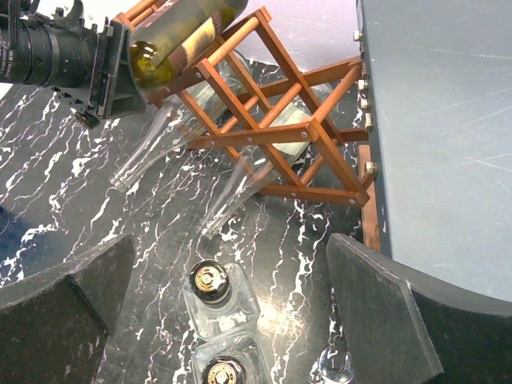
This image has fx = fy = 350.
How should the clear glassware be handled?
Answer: Grip gently and avoid knocking it
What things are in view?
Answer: Wooden rack, bottles, glass jars, gripper fingers
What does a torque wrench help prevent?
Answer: It helps prevent over-tightening or under-tightening bolts.
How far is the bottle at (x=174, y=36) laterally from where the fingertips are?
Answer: 67mm left
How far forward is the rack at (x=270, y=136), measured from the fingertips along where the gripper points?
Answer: 238mm
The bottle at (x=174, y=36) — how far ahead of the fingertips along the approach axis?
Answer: 342mm
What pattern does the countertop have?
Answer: It has a dark marble-like pattern with white veins.
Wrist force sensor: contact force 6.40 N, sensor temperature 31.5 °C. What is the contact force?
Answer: The contact force is 6.40 N.
